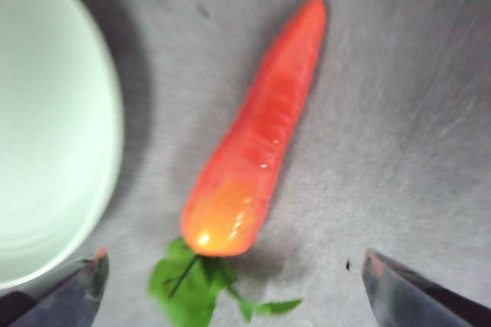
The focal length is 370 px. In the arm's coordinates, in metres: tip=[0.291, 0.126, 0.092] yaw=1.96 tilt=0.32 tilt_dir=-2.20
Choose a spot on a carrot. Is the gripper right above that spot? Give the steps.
Carrot: at (226, 208)
Going straight down, the gripper lands at: (254, 228)
Gap right in the picture ≈ -0.014 m
Gap up in the picture ≈ 0.011 m
Picture right, in the arm's axes = (cos(yaw), sin(yaw)) = (cos(1.96), sin(1.96)) = (-0.379, 0.925)
Picture up, in the arm's axes = (-sin(yaw), cos(yaw)) = (-0.925, -0.379)
Move = gap right × picture right + gap up × picture up = -0.014 × (-0.379, 0.925) + 0.011 × (-0.925, -0.379) = (-0.005, -0.017) m
Target = tip + move = (0.291, 0.126) + (-0.005, -0.017) = (0.286, 0.109) m
Distance to move = √((-0.005)² + (-0.017)²) = 0.018 m
Lined up (within 0.02 m)? 0.018 < 0.02, so yes
